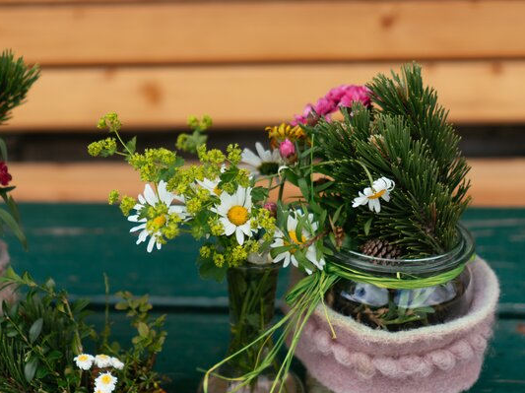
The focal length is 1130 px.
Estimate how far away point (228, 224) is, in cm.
63.4
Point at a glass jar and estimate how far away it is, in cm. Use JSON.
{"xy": [404, 299], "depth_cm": 66.3}
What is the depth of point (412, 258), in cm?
65.5
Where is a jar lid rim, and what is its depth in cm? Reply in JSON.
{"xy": [411, 264], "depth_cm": 64.6}
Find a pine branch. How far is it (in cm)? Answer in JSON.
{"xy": [401, 160], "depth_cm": 63.6}
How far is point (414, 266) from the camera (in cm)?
64.6
